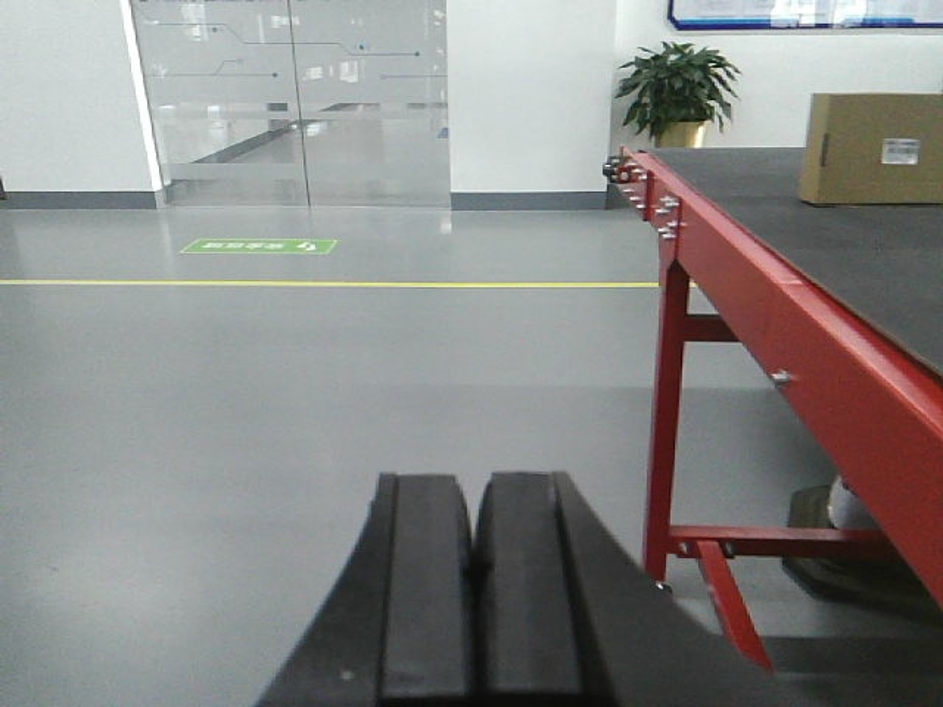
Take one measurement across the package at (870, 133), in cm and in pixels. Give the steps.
Real span ≈ 14.8 cm
Endpoints: (870, 93), (870, 203)
Span in the image = 203 − 93 = 110 px
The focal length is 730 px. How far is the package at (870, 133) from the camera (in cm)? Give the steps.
Depth = focal length × real span ÷ span in the image = 730 × 14.8 ÷ 110 = 98.2 cm
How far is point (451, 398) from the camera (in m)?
2.111
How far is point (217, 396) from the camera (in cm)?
213.7
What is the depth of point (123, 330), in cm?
263.7
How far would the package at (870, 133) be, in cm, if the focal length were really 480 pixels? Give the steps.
Depth = focal length × real span ÷ span in the image = 480 × 14.8 ÷ 110 = 64.6 cm
